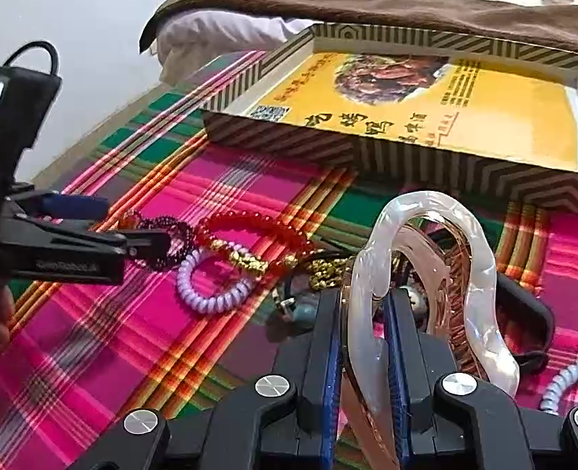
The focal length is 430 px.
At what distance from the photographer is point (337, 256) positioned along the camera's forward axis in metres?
0.26

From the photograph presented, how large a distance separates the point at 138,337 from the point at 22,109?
142 mm

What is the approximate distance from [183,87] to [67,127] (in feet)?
3.58

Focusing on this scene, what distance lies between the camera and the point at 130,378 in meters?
0.22

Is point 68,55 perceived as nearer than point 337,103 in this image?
No

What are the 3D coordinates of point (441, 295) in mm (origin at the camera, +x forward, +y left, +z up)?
(131, -48, -20)

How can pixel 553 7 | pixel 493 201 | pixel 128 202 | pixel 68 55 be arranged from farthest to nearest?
pixel 68 55
pixel 553 7
pixel 128 202
pixel 493 201

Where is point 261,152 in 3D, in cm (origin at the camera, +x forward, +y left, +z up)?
(35.6, 2.4, 6.9)

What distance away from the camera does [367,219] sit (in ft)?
0.92

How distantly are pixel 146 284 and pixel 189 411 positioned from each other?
9.7 cm

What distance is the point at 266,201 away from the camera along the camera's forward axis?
1.015 feet

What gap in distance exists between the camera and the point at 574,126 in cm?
30.9

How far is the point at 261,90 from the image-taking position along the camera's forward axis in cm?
42.8

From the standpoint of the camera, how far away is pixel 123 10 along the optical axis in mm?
1337

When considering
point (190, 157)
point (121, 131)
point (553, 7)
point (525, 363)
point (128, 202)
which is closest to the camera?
point (525, 363)

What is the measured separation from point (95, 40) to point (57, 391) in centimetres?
143.7

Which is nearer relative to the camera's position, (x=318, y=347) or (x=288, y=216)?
(x=318, y=347)

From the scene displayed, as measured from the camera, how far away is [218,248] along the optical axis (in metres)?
0.26

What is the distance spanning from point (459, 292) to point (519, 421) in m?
0.06

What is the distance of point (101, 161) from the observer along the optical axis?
39.5cm

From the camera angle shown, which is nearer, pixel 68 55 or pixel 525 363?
pixel 525 363

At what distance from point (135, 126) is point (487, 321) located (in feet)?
1.38

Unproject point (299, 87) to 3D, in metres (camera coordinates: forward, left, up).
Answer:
(0.428, -0.008, 0.152)
